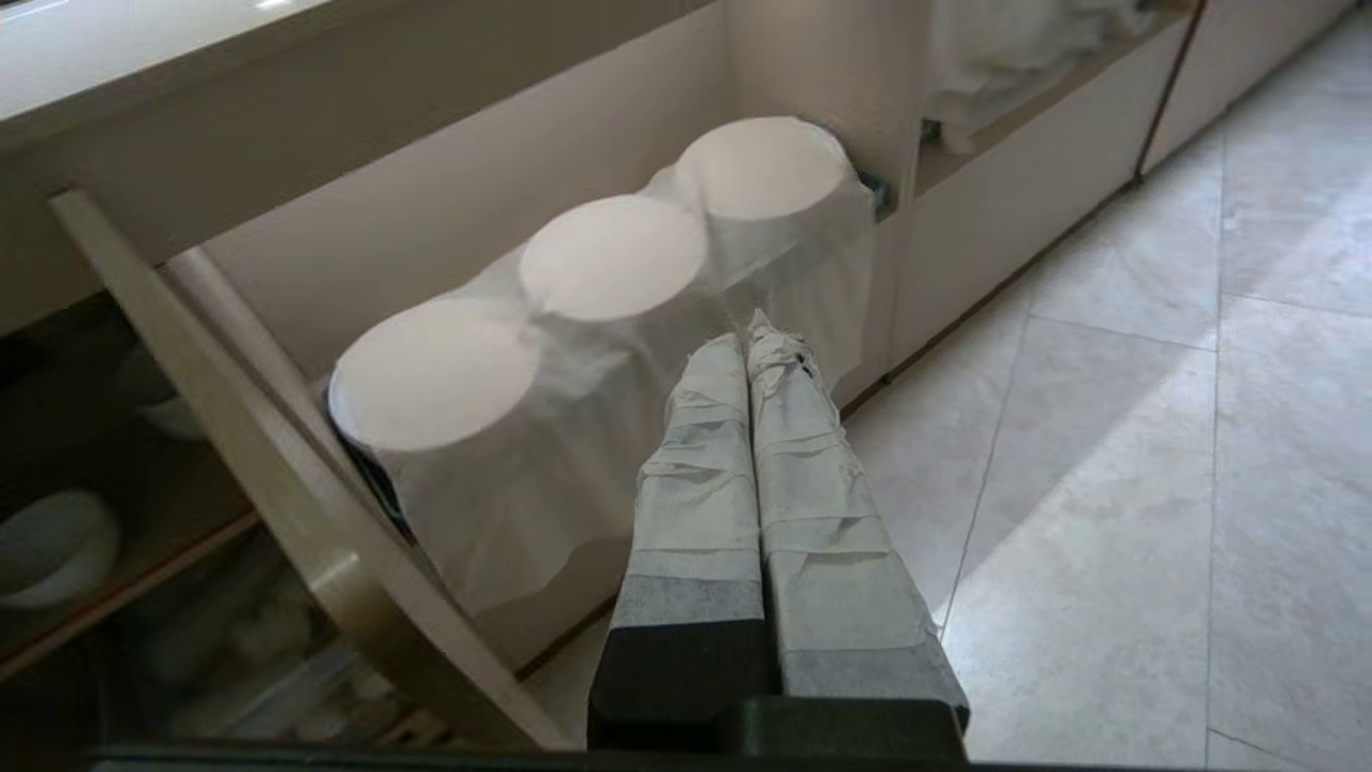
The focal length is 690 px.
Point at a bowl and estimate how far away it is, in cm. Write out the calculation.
Position in the image: (54, 547)
Edge pixels: (60, 492), (60, 608)
Size in pixels = 608 - 492 = 116 px
Real size: about 11.7 cm
Depth = focal length * real size / size in pixels = 690 * 11.7 / 116 = 69.6 cm
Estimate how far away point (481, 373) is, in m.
0.829
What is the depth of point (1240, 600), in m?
1.018
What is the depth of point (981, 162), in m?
1.154
